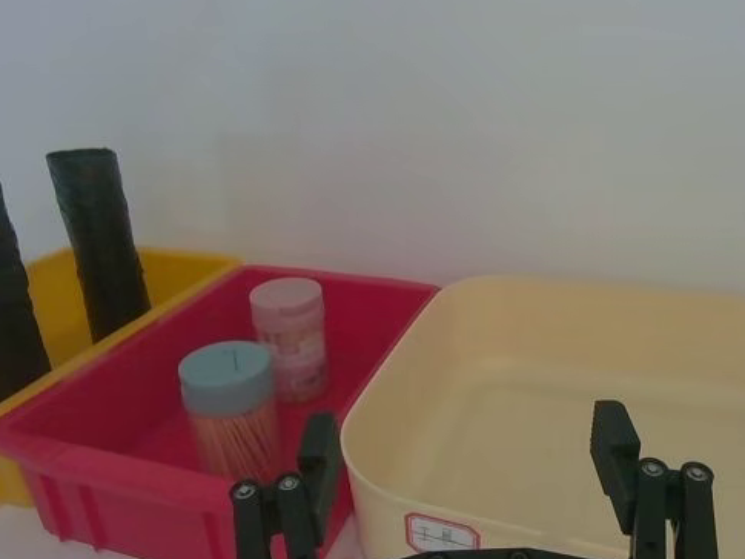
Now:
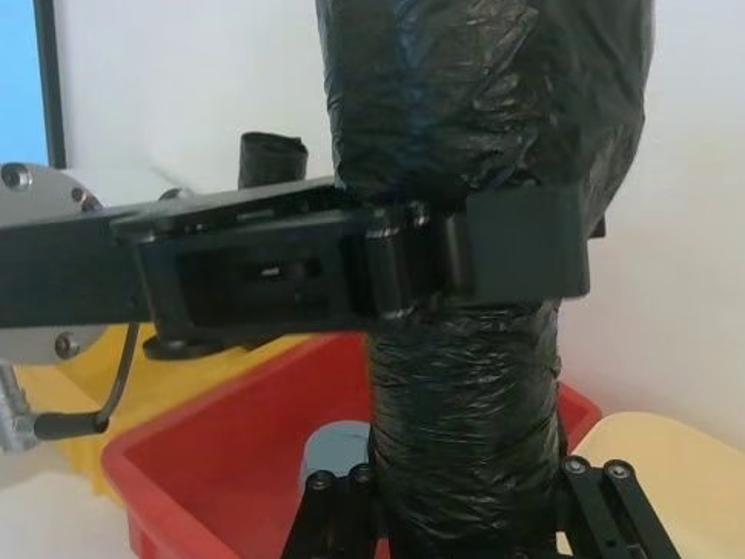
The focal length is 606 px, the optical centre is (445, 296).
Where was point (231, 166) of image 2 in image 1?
[57, 221]
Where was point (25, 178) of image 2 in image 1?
out of view
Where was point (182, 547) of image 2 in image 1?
[86, 470]
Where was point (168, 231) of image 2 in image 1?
moved
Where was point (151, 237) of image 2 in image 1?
moved
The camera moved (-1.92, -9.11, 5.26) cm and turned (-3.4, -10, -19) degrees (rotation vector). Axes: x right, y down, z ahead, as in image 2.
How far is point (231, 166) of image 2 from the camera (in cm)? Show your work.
In image 1: (57, 221)
Lens distortion: small
Corrected for the turn = (57, 221) rotated by (3.4, 10, 19) degrees = (233, 95)
Disparity in y = 95 − 166 = -71 px
Pixels from centre = 95 − 296 = -201 px
Depth = (focal length × move down − pixels from centre × move ahead) / disparity = (606 × (-9.11) − (-201) × 5.26) / (-71) = (-5520.66 − (-1057.26)) / (-71) = -4463.4 / (-71) = 62.9 cm
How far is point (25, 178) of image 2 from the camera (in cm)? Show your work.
In image 1: out of view, so can't triangulate
Depth by eye ≈ 16.1 cm
